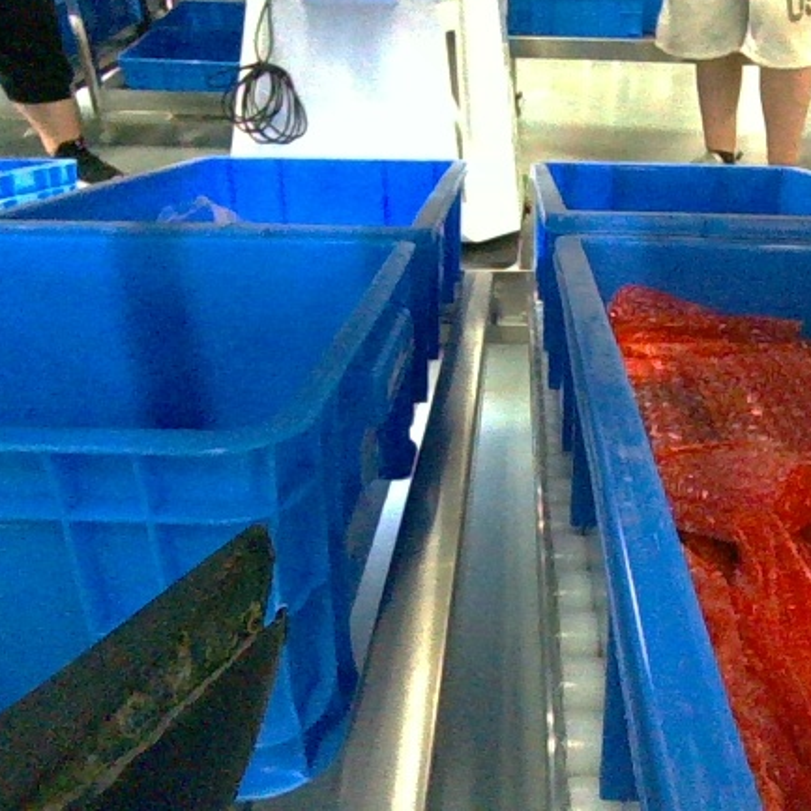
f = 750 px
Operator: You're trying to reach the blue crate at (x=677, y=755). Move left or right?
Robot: Right for the blue crate at (x=677, y=755).
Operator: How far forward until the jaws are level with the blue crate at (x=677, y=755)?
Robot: 0.011 m forward.
